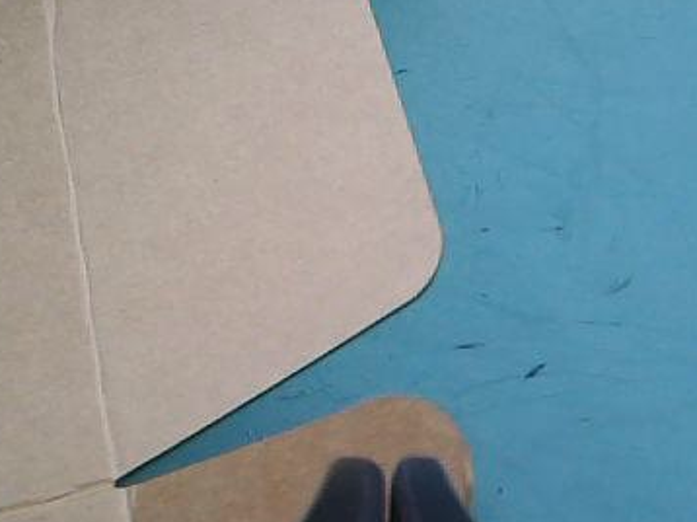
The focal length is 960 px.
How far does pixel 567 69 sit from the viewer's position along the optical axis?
0.281 meters

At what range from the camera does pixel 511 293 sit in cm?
25.4

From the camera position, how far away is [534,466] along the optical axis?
234mm

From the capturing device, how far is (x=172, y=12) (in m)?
0.302

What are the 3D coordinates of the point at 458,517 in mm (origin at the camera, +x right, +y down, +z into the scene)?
(12, 27, 102)

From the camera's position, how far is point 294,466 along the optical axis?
0.240 m

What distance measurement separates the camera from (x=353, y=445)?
0.789ft

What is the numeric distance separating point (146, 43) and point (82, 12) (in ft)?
0.081

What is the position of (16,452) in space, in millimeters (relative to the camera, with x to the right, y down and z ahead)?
(-84, 49, 248)

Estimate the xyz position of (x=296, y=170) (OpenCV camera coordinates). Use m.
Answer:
(-0.015, -0.026, 0.275)

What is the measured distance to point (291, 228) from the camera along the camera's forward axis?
0.877ft

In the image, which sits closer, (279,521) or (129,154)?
(279,521)

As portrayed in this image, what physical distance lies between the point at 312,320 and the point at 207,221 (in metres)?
0.043

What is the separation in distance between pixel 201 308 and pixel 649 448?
0.121m

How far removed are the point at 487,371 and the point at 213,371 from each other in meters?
0.071

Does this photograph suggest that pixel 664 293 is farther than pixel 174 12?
No

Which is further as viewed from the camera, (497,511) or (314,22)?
(314,22)

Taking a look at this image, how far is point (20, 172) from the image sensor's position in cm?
28.2

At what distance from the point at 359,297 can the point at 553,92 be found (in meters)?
0.084

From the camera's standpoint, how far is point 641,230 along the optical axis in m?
0.258

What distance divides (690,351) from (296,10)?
0.154 m
